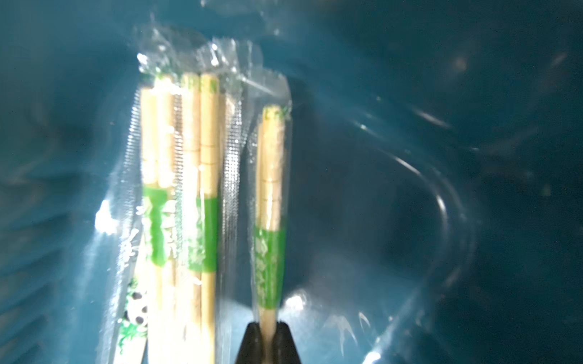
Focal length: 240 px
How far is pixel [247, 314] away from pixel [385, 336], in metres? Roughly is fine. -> 0.06
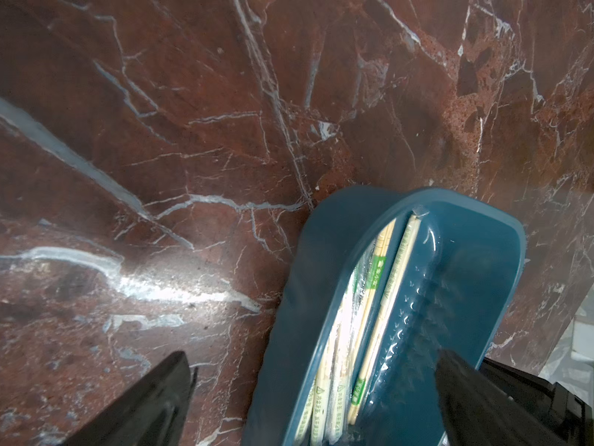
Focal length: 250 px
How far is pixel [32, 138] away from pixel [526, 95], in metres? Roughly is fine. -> 0.34
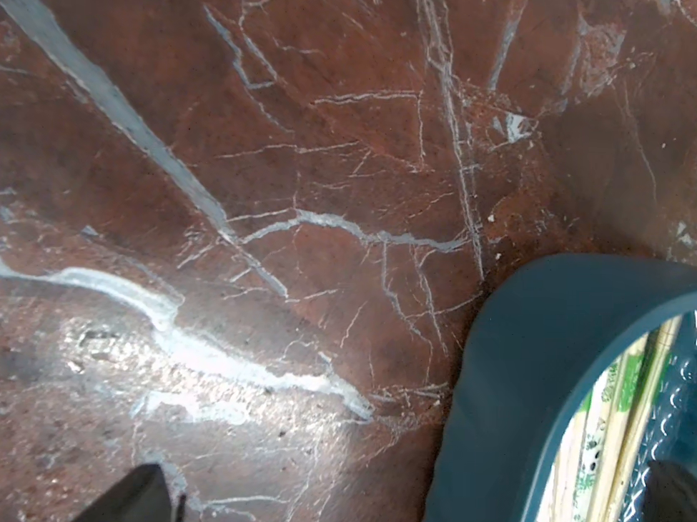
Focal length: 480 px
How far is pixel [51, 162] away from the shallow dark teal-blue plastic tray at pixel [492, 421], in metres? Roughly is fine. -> 0.15
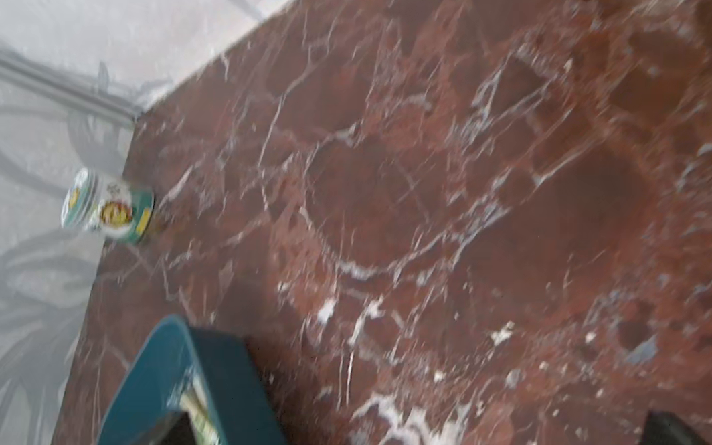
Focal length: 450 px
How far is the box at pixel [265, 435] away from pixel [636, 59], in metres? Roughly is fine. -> 0.34
